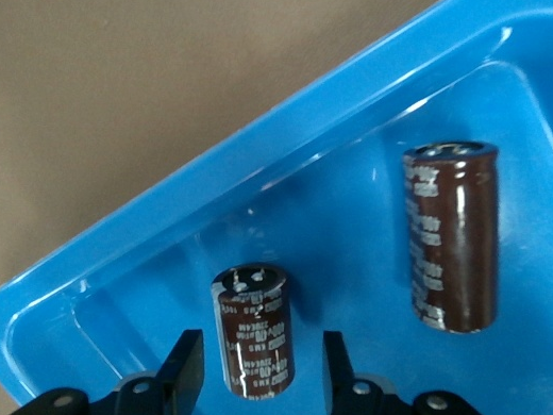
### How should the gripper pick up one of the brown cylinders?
Grip its sides gently, avoiding the terminals.

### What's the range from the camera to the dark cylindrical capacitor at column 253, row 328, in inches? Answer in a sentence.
Looking through the camera, the dark cylindrical capacitor at column 253, row 328 is about 5.8 in away.

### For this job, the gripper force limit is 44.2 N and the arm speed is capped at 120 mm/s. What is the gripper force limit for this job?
The gripper force limit is 44.2 N.

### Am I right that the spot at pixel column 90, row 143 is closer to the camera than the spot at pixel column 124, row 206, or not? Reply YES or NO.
NO.

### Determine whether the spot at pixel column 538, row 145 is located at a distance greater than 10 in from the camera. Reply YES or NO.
NO.

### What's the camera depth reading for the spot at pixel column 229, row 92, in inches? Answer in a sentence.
The camera is separated from the spot at pixel column 229, row 92 by 6.1 in.

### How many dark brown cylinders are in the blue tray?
There are two dark brown cylinders in the tray.

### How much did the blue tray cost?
Can't tell from the photo.

